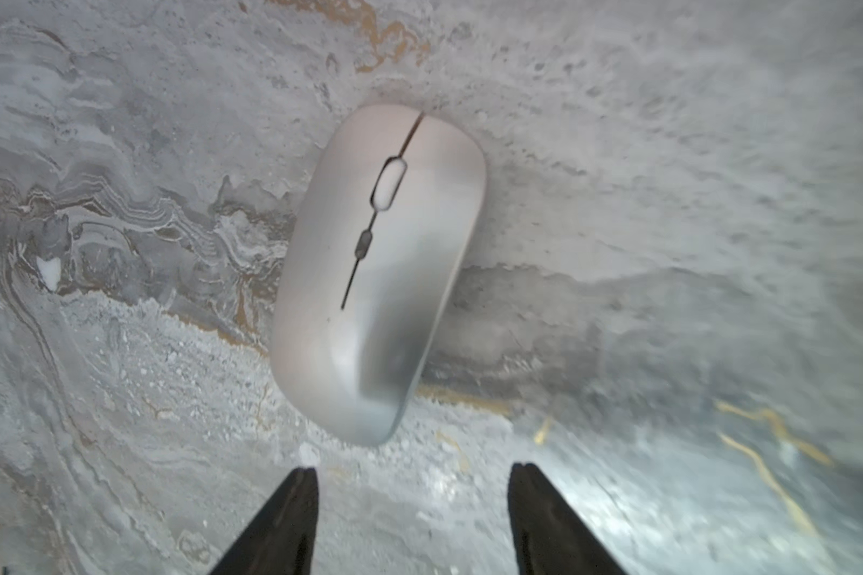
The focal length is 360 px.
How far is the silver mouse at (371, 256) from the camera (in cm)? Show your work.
Actual size ≈ 10.2 cm
Edges: (311, 419), (425, 115)
Size in pixels = √((425 − 311)² + (419 − 115)²) = 325 px
Distance = focal length × actual size ÷ size in pixels = 360 × 10.2 ÷ 325 = 11.3 cm
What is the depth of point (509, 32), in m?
0.112
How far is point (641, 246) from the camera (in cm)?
10.6
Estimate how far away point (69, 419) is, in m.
0.204
